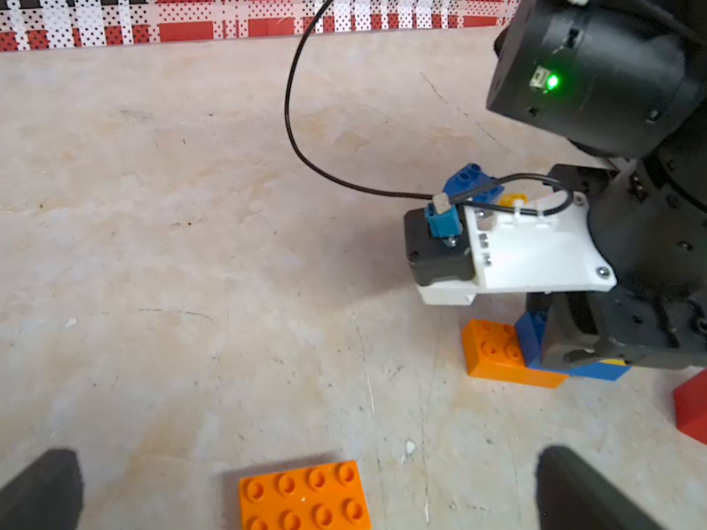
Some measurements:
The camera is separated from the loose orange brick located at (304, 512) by 24.8 cm.
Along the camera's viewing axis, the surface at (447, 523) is 28.5 cm out.
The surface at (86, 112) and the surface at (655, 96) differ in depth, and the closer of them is the surface at (655, 96).
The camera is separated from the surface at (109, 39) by 50.1 cm.
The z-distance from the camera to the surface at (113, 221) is 33.9 cm.
